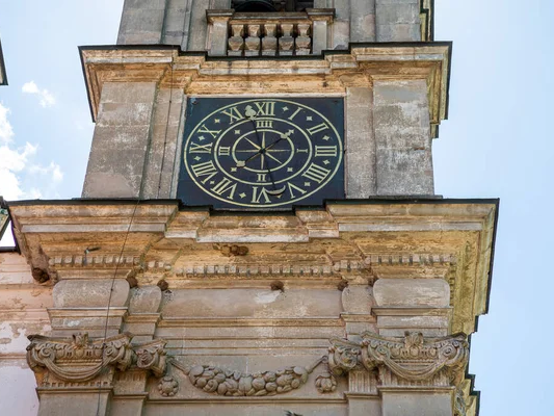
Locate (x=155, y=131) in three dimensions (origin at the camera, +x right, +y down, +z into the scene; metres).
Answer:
(-1.34, -0.84, 16.39)

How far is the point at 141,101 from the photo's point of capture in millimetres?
16682

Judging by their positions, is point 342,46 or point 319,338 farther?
point 342,46

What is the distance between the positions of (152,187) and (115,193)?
0.41 metres

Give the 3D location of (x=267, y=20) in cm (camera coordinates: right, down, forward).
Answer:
(-11, -230, 1817)

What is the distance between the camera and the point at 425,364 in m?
13.4

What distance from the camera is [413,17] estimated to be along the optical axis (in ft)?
58.6

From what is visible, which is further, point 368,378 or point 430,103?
point 430,103

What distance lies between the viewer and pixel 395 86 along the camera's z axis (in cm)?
1665

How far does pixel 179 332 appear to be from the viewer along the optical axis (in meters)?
14.2

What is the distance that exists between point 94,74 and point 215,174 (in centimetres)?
227

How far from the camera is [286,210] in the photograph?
1510 centimetres

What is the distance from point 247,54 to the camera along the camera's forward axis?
17827 mm

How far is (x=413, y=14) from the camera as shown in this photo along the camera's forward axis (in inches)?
705

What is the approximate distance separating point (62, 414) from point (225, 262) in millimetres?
2385

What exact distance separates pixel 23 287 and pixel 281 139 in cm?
325

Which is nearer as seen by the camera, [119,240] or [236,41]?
[119,240]

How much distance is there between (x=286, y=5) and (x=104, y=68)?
316cm

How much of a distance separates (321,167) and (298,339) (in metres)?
2.50

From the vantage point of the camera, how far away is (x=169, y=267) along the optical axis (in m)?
14.7

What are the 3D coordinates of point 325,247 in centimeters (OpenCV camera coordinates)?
(48, 38, 1464)
